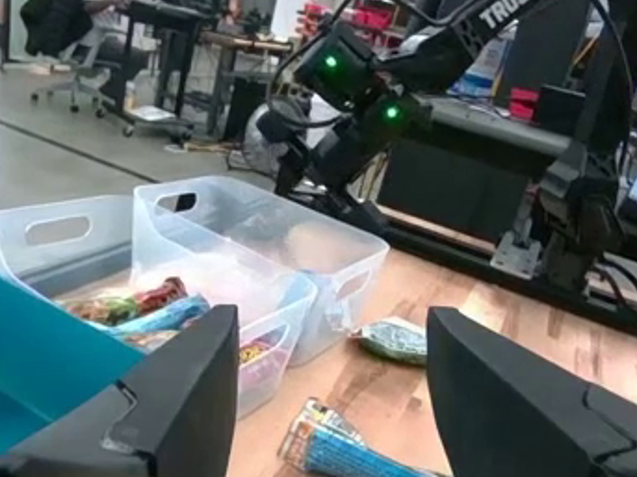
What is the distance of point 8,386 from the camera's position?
0.370 m

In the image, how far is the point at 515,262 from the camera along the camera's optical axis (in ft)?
2.779

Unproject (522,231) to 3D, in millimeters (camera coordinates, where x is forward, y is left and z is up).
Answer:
(877, -289, 11)

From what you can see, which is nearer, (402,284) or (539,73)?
(402,284)

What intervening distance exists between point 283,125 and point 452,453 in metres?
0.605

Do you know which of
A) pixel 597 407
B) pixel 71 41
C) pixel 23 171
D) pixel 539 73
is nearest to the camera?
pixel 597 407

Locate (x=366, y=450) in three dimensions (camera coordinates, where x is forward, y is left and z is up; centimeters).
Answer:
(37.8, -2.9, -13.2)

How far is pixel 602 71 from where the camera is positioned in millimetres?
659

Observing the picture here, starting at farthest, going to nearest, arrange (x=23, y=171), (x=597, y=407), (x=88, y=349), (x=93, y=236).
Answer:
(x=23, y=171) > (x=93, y=236) > (x=88, y=349) > (x=597, y=407)

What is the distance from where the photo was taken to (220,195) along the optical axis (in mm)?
642

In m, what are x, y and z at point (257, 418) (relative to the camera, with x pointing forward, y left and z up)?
(0.425, 0.044, -0.127)

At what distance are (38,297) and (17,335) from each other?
0.037 meters

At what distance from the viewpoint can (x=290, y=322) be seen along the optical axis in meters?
0.434

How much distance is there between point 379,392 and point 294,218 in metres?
0.211

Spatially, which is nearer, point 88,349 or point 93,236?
point 88,349

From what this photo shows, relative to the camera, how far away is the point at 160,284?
51.2cm

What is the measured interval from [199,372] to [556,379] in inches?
1.77

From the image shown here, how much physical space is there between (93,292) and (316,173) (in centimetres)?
29.3

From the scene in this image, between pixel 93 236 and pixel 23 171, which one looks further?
pixel 23 171

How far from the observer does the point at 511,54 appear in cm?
162.5

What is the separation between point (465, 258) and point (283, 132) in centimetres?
32.9

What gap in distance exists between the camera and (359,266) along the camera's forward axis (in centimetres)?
51.7

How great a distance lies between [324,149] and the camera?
676mm
